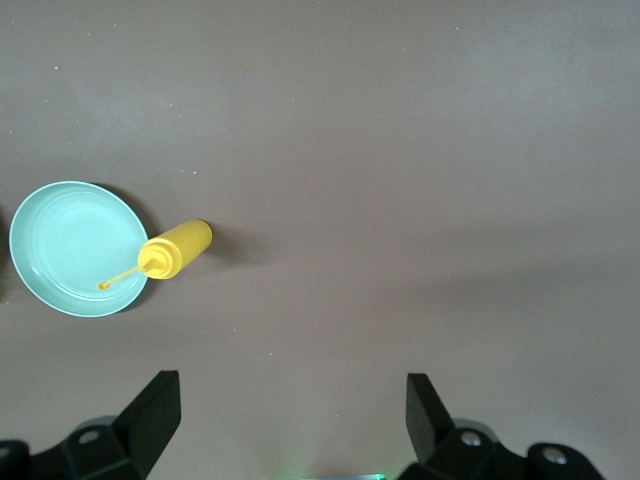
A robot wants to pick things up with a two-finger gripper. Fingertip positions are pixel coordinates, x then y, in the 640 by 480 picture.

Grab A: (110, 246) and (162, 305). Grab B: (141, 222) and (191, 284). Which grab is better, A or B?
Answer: B

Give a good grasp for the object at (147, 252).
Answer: [[146, 230], [182, 280]]

